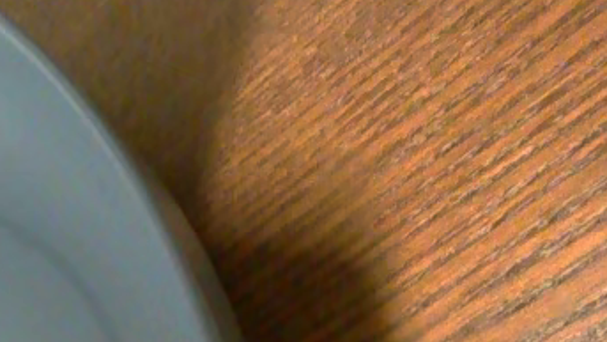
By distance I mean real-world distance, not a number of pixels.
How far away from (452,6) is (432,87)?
15 mm

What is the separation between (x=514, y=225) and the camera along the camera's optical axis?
10.2 centimetres

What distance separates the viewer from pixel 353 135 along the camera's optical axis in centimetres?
11.1

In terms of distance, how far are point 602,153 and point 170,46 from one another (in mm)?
85

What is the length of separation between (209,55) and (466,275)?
67mm

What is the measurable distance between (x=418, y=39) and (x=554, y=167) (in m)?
0.033

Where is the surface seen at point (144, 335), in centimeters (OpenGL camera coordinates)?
(-3.2, -3.3, -11.3)

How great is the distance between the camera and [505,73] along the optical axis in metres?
0.105

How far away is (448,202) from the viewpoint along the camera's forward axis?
10.5 cm

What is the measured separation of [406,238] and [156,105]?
59 millimetres

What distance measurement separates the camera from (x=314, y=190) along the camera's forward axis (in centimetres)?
11.1

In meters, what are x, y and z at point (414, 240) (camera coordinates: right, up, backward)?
(0.020, -0.013, -0.106)

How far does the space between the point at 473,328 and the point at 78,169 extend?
82 millimetres

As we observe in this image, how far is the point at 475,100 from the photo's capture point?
10.6 centimetres

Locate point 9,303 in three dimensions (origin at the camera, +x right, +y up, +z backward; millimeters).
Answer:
(-67, -30, -125)

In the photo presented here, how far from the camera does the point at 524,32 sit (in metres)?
0.105

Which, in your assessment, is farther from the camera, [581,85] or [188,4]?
[188,4]

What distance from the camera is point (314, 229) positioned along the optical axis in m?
0.111

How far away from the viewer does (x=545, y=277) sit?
99 mm
